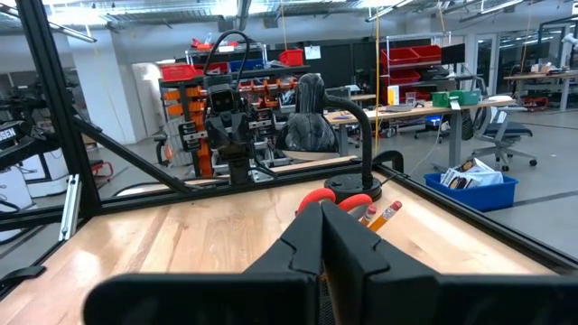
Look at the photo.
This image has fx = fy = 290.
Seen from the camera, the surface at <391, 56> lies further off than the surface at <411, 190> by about 3.80m.
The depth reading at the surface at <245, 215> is 0.62m.
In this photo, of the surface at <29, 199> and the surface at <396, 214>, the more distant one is the surface at <29, 199>.
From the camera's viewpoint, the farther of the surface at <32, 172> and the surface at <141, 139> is the surface at <141, 139>.
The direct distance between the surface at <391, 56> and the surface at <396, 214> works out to 4.46m.
